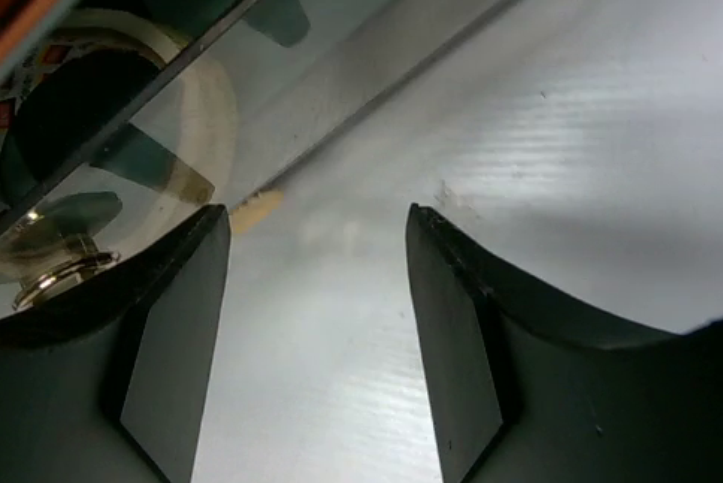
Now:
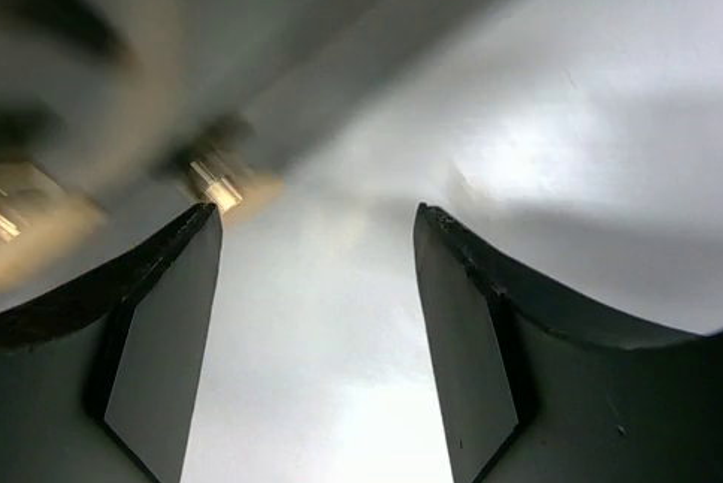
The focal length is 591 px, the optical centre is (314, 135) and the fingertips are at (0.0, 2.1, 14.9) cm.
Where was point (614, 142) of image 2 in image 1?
[582, 148]
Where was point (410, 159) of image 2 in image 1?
[401, 166]
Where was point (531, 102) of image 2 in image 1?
[507, 114]
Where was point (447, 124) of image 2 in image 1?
[435, 136]
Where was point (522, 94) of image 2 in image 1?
[499, 108]
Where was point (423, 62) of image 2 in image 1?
[413, 81]
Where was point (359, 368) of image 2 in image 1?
[354, 369]
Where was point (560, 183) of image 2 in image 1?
[535, 184]
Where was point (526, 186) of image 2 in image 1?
[505, 187]
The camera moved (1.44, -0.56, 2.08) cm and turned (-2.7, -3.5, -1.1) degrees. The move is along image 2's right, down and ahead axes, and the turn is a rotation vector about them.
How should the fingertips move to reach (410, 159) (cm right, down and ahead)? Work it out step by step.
Match in image 1: (401, 166)
Lens distortion: small
Corrected for the turn = (401, 166) rotated by (2.7, 3.5, 1.1) degrees = (438, 140)
Parallax in x = 438 − 410 = 28 px
Pixels from centre = 438 − 314 = 124 px
Depth = (focal length × move right − pixels from centre × move ahead) ÷ parallax = (591 × 1.44 − 124 × 2.08) ÷ 28 = (851.04 − 257.92) ÷ 28 = 593.12 ÷ 28 = 21.2 cm
Right of the camera = (x − centre x) × depth ÷ focal length = (410 − 314) × 21.2 ÷ 591 = 3.4 cm
Down from the camera = (y − centre y) × depth ÷ focal length = (159 − 135) × 21.2 ÷ 591 = 0.9 cm
From the fingertips = (right, down, depth) − fingertips = (3.4, 0.9, 21.2) − (0.0, 2.1, 14.9) = (3.4, -1.2, 6.3) cm
Between the fingers? no
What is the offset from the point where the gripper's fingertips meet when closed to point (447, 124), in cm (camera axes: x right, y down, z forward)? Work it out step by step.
Match in image 1: (435, 136)
Lens distortion: small
Corrected for the turn = (435, 136) rotated by (2.7, 3.5, 1.1) degrees = (474, 111)
Parallax in x = 474 − 447 = 27 px
Pixels from centre = 474 − 314 = 160 px
Depth = (focal length × move right − pixels from centre × move ahead) ÷ parallax = (591 × 1.44 − 160 × 2.08) ÷ 27 = (851.04 − 332.8) ÷ 27 = 518.24 ÷ 27 = 19.2 cm
Right of the camera = (x − centre x) × depth ÷ focal length = (447 − 314) × 19.2 ÷ 591 = 4.3 cm
Down from the camera = (y − centre y) × depth ÷ focal length = (124 − 135) × 19.2 ÷ 591 = -0.4 cm
From the fingertips = (right, down, depth) − fingertips = (4.3, -0.4, 19.2) − (0.0, 2.1, 14.9) = (4.3, -2.5, 4.3) cm
Between the fingers? no
